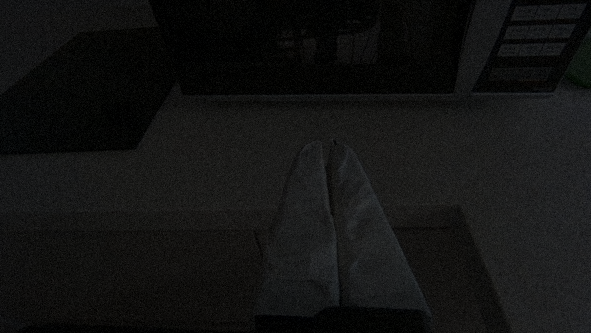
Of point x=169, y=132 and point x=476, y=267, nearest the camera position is point x=476, y=267.
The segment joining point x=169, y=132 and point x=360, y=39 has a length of 29 cm.
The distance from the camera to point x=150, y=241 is 41 cm.
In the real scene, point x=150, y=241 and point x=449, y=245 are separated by 37 cm, point to point.
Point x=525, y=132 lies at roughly 41 cm from the camera.
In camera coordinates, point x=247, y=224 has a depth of 38 cm.
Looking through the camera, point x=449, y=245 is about 37 cm away.
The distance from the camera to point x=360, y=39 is 40 cm.
